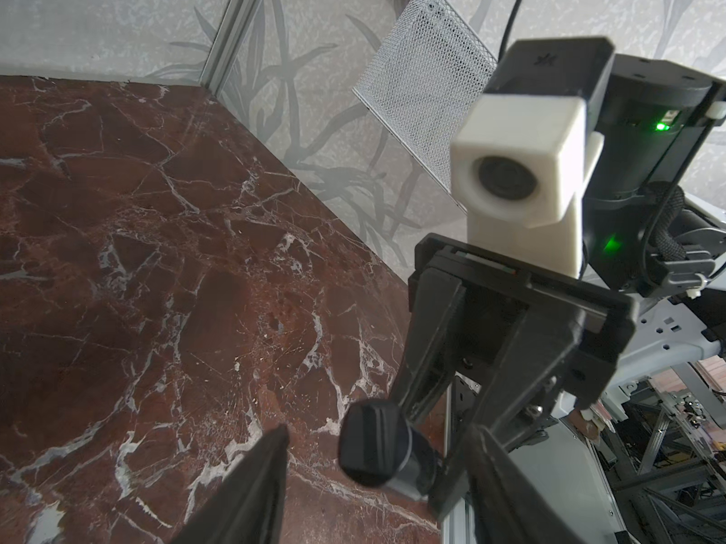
From this vantage point, how far off is the point at (99, 376)?

Approx. 25.4 centimeters.

Give the depth of the point at (646, 340) relative to the camera.

Approx. 34.9 centimeters.

What depth does the camera see the point at (385, 191) at?

Approx. 69.9 centimeters.

What depth would a depth sensor at the camera report for the point at (535, 91)?

Approx. 8.1 centimeters.

Is the point at (643, 360) further away from the camera than the point at (517, 110)? Reply YES or NO.

YES.

